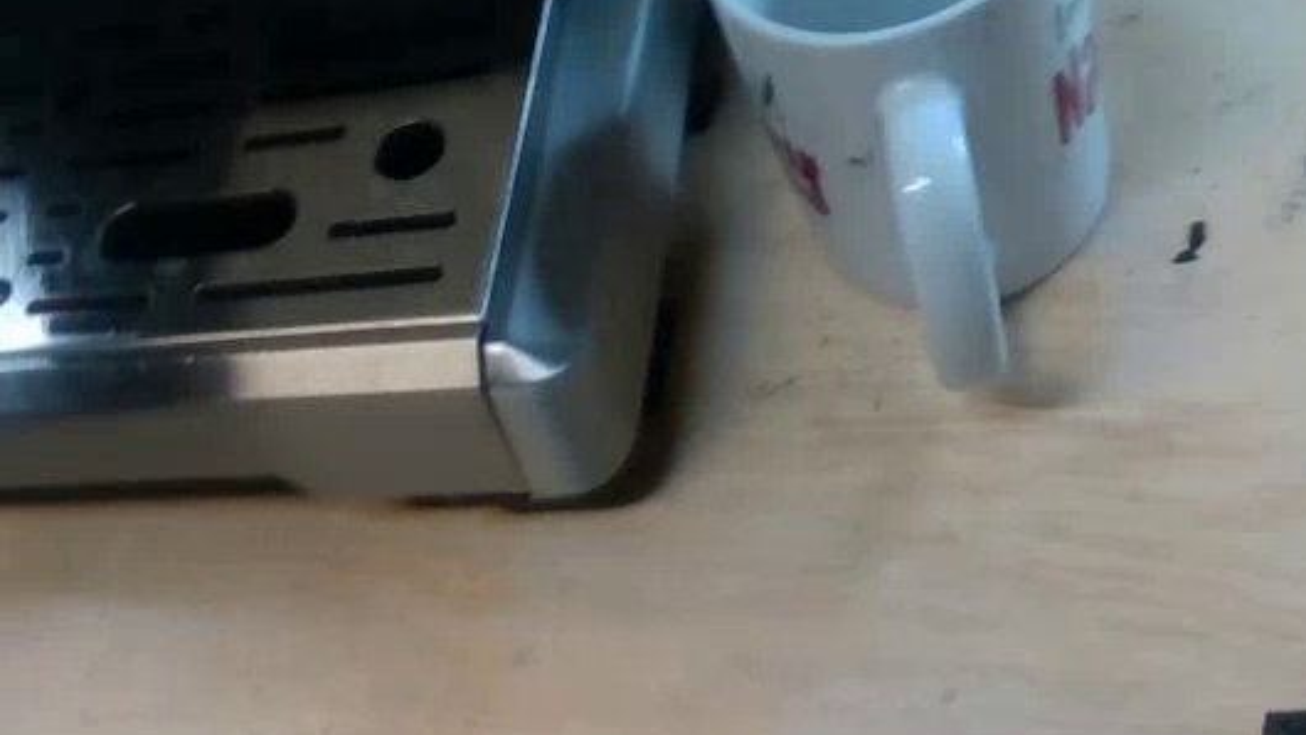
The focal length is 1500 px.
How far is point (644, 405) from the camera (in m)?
0.393
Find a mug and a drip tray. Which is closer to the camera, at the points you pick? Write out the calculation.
Mug: at (925, 87), depth ≈ 30.8 cm
Drip tray: at (269, 267), depth ≈ 36.9 cm
Compare the depths: 30.8 < 36.9
Closer to the camera: mug
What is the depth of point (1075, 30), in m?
0.331
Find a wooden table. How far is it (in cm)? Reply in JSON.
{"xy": [861, 615], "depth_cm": 34.9}
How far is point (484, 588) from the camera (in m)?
0.378
